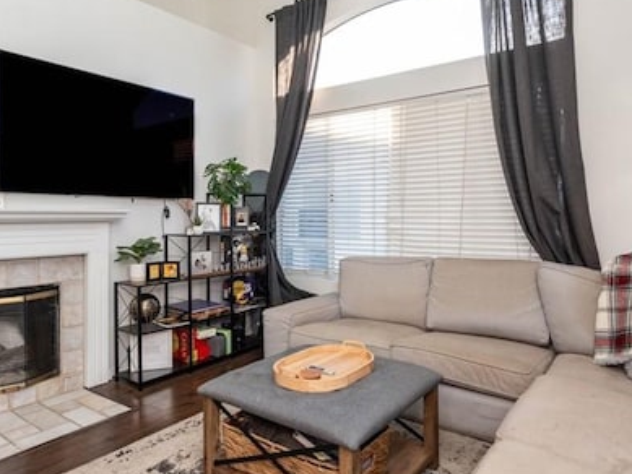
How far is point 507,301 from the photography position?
2566 mm

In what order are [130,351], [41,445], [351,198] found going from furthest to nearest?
1. [351,198]
2. [130,351]
3. [41,445]

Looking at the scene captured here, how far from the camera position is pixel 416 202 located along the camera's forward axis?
333 cm

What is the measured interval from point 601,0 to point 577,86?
48cm

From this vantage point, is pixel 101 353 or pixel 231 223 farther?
pixel 231 223

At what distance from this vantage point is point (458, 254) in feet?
10.4

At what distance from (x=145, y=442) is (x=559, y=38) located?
123 inches

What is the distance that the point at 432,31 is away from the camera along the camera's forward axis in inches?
129

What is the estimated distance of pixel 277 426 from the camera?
1821 mm

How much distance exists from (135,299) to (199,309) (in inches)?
17.3

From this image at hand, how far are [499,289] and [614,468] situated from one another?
1396mm

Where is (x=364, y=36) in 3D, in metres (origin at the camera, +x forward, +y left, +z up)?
(3.64, -0.39, 1.63)

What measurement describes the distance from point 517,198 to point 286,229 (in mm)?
1944

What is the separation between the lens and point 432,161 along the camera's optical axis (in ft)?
10.6

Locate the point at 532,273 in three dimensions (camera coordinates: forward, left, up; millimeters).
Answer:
(2600, -1194, -199)

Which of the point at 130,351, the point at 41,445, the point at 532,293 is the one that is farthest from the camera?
the point at 130,351

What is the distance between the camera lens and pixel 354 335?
2.63m

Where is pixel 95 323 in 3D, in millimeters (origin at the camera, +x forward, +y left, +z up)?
(2927, 1443, -563)

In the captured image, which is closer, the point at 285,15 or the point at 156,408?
the point at 156,408

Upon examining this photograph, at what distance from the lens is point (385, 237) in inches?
137

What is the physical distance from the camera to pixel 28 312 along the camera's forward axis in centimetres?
267

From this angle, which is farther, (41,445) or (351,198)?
(351,198)

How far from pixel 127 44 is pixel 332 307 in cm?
235
